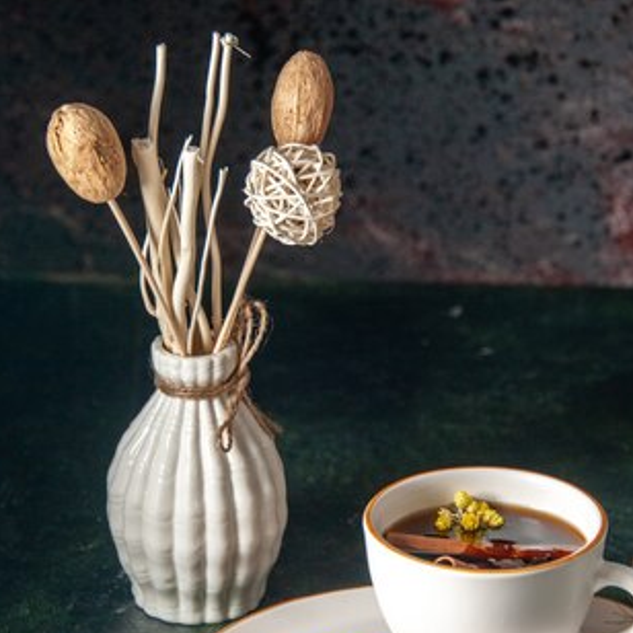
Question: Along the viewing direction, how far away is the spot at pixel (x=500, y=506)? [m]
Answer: Approximately 1.121 m.

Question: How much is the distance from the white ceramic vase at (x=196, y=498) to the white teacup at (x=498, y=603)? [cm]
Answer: Straight line: 17.0 cm.

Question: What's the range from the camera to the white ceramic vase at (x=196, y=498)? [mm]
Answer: It's about 1144 mm away.

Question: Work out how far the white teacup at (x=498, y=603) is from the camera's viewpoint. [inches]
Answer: 41.0 in from the camera.

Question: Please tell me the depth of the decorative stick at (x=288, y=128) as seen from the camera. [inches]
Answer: 43.9 in from the camera.

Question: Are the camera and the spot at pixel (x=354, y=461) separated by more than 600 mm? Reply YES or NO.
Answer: YES

